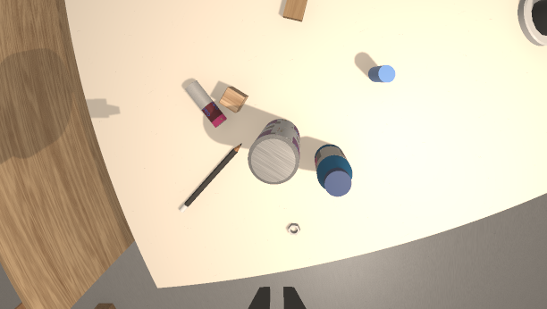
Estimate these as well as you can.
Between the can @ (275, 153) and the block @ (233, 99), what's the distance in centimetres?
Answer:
I'd say 12.7 cm.
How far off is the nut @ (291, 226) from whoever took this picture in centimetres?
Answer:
Looks like 47.3 cm.
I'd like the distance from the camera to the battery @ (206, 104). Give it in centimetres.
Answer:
Looks like 42.9 cm.
